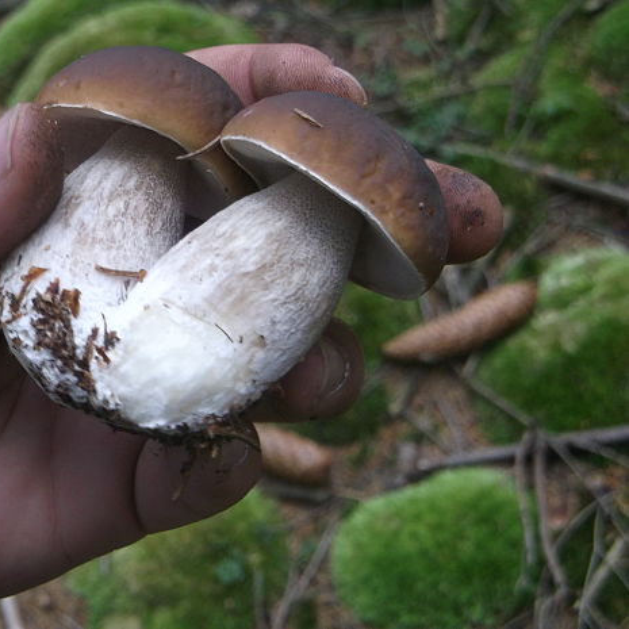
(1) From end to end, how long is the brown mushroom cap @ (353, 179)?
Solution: 4.9 centimetres
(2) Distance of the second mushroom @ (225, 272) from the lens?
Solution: 21.7 centimetres
